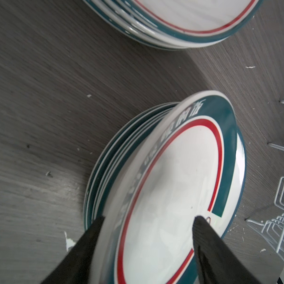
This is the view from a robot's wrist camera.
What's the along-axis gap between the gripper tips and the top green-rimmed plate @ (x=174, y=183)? I'd say 0.05 m.
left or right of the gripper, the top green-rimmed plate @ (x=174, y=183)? Right, as far as I can tell.
